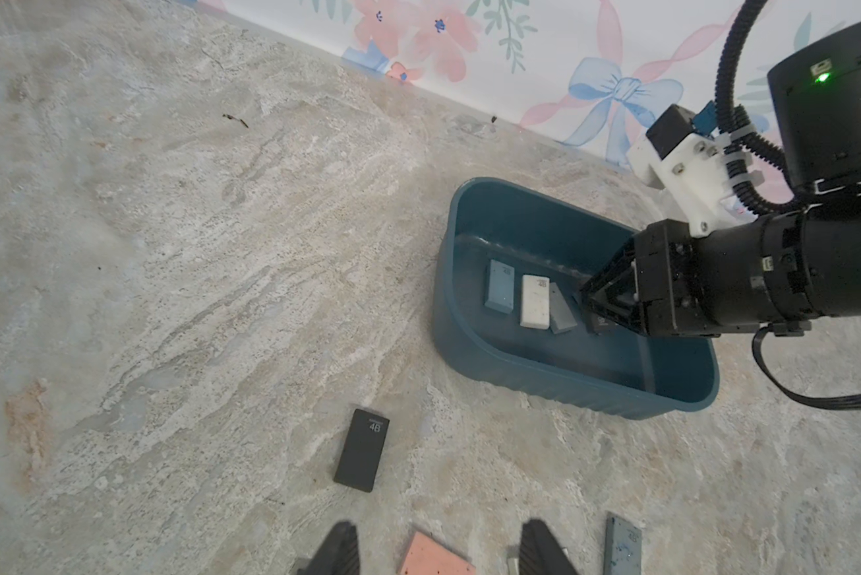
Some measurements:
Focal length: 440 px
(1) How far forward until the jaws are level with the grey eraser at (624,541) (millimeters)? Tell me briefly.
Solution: The grey eraser at (624,541): 147 mm.
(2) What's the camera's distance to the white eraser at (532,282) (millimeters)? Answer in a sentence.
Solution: I'd estimate 402 mm.
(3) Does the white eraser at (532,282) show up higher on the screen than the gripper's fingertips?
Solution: Yes.
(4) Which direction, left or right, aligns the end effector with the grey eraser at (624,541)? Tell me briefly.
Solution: Confirmed: right.
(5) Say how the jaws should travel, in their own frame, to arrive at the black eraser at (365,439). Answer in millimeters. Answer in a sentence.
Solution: The gripper should go 51 mm left, 128 mm down and 155 mm forward.
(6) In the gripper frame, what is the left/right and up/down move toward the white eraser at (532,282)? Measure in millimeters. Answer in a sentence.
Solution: The sideways and vertical offset from the gripper's axis to the white eraser at (532,282) is 81 mm right and 92 mm down.
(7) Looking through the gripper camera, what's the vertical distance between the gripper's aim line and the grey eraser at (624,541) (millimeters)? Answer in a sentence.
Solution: Moving 213 mm down aligns it.
